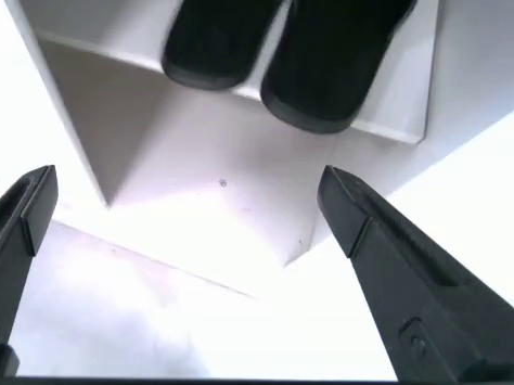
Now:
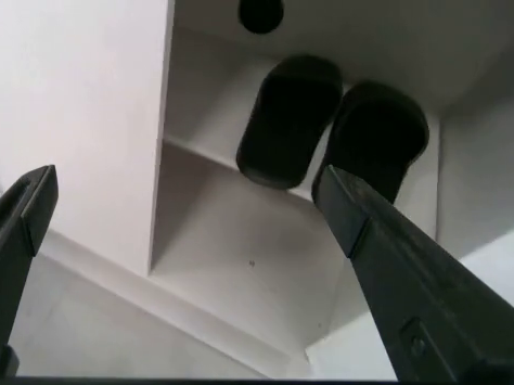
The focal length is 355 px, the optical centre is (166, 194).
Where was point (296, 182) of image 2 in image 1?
[243, 77]
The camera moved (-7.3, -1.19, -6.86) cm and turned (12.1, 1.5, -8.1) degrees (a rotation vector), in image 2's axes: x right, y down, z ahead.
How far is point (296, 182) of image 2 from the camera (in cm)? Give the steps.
Same point in image 1: (243, 77)
Lens distortion: small
Without the rotation = (243, 77) rotated by (-12.1, -1.5, 8.1) degrees = (240, 167)
Disparity in x = 240 - 296 = -56 px
Pixels from centre = 240 - 166 = 74 px
Depth = (focal length * move right - pixels from centre * move ahead) / disparity = (355 * (-7.3) - 74 * (-6.86)) / (-56) = (-2591.5 - (-507.64)) / (-56) = -2083.86 / (-56) = 37.2 cm
